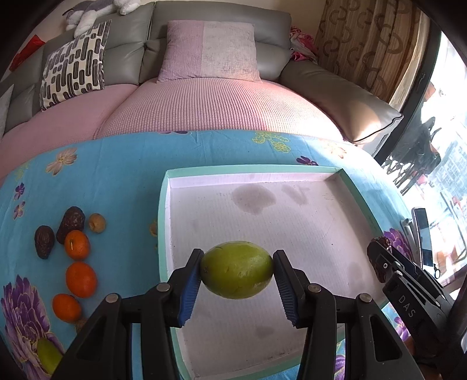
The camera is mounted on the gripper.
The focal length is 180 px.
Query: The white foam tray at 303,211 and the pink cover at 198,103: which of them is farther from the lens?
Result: pink cover
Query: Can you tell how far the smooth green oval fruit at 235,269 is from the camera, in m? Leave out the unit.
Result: 0.093
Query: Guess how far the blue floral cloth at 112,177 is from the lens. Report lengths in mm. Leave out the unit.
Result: 222
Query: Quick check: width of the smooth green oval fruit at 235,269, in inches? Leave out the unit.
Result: 1.7
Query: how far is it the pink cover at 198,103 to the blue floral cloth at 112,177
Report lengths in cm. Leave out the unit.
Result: 28.7
